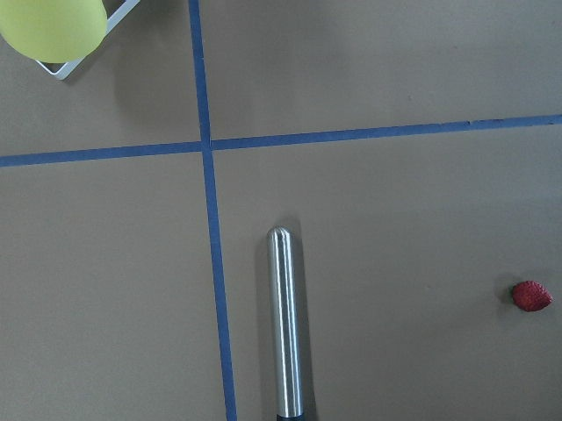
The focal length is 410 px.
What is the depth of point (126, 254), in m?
0.383
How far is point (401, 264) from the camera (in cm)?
40.6
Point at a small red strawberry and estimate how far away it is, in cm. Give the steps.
Position in the image: (531, 297)
Endpoints: (519, 307), (541, 285)
Size in the image = √((541 − 519)² + (307 − 285)²) = 31 px
Actual size ≈ 2.9 cm
Depth = focal length × actual size / size in the image = 410 × 2.9 / 31 = 38.4 cm
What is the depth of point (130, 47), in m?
0.386
